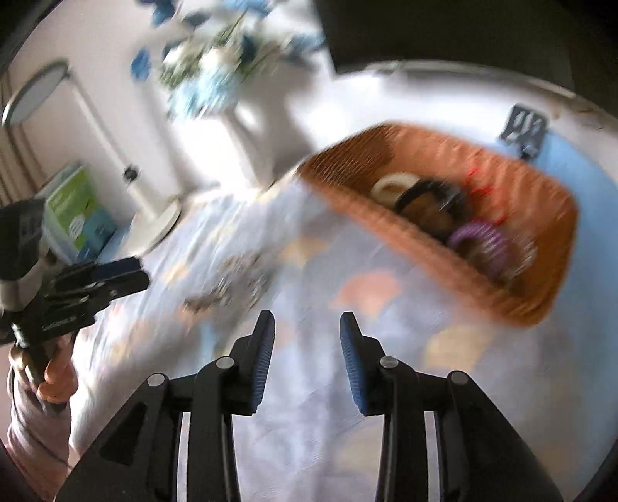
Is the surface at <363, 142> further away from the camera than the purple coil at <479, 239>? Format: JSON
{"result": true}
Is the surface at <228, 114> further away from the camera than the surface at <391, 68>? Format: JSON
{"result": true}
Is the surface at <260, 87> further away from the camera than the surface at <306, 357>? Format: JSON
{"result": true}
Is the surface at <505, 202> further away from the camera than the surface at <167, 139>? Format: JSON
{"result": false}
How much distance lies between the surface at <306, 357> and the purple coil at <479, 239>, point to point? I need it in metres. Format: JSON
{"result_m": 0.172}
